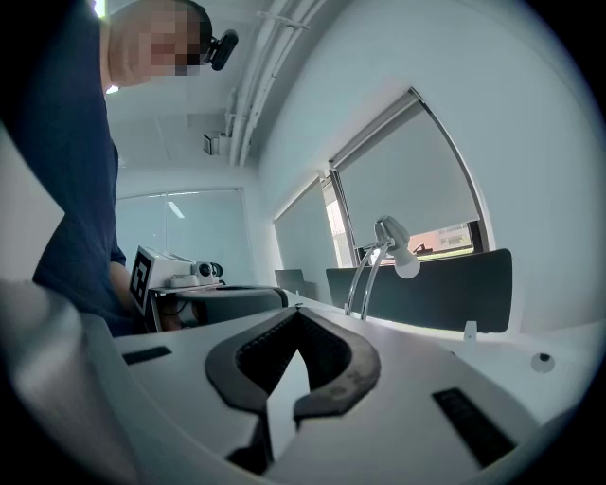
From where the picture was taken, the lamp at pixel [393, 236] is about 0.2 m away.
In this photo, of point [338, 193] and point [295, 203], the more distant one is point [295, 203].
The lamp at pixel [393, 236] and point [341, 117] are 0.8 m apart.
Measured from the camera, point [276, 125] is 1.4 m away.
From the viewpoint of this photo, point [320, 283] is 1.2 m away.
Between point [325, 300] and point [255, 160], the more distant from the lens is point [255, 160].
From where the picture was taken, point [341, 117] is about 0.7 m away.
